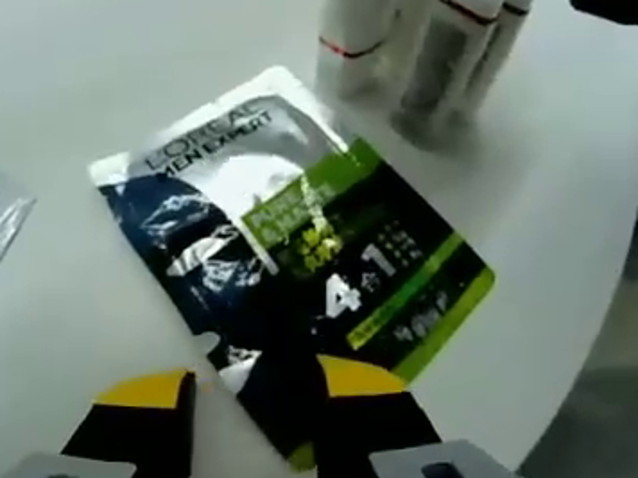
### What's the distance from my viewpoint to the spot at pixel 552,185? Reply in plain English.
The camera sees the spot at pixel 552,185 at a depth of 20.6 cm.

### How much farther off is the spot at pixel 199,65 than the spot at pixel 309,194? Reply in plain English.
Behind the spot at pixel 309,194, at a greater camera distance, sits the spot at pixel 199,65, by 3.0 cm.

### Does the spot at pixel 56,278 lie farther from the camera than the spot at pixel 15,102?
no

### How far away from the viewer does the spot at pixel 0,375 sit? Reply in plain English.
The depth of the spot at pixel 0,375 is 11.2 cm.

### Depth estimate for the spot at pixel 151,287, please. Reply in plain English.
As far as I can tell, the spot at pixel 151,287 is 14.4 cm from the camera.

